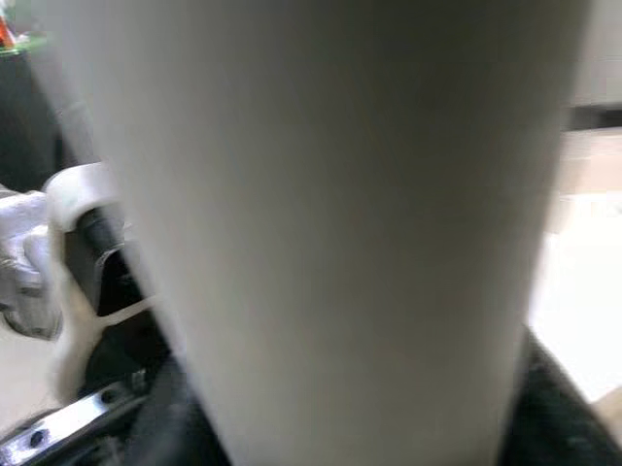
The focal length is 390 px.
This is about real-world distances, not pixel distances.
Between the spot at 238,306 and the spot at 353,430, how far is it? Round it. -> ~3 centimeters
Estimate how far from the lens the spot at 172,148 is. Round it. -> ~5 centimeters
For the log: distance between the spot at 461,54 and the spot at 172,148? Round it. -> ~3 centimeters
I'd like to know the distance between the spot at 359,415 and the spot at 509,187. Round it. -> ~4 centimeters
